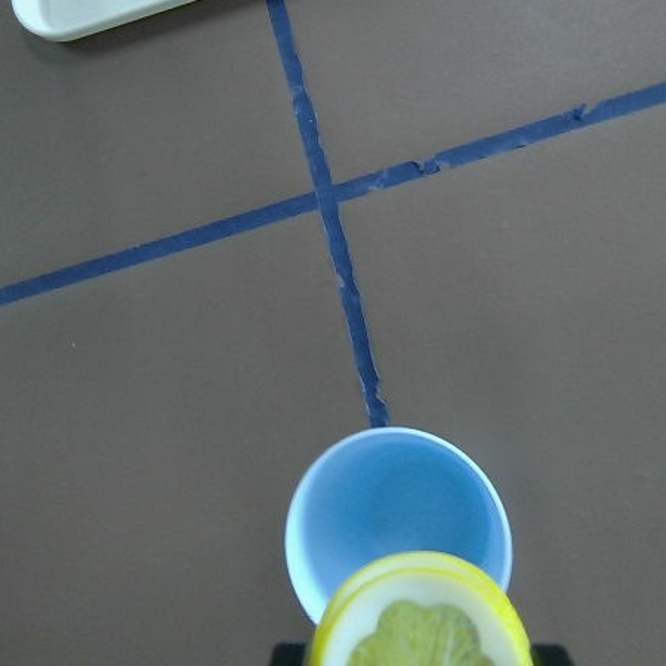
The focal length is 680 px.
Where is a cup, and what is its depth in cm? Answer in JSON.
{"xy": [391, 492], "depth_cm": 29.2}
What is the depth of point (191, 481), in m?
0.34
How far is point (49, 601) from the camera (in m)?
0.34
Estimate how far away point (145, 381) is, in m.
0.35
